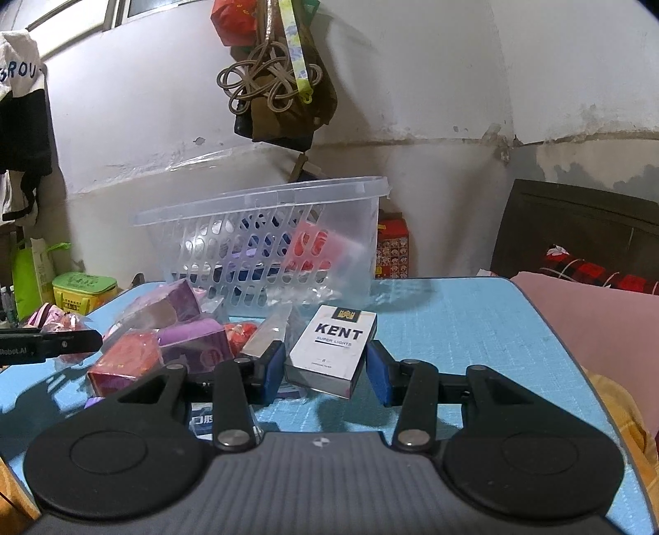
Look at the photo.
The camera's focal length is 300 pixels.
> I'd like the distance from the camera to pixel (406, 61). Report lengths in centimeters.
89
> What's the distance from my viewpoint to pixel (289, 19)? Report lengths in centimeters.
58
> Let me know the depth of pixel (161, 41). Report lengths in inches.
30
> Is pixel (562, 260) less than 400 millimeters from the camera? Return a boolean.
false
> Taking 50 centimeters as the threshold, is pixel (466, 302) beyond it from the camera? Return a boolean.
false
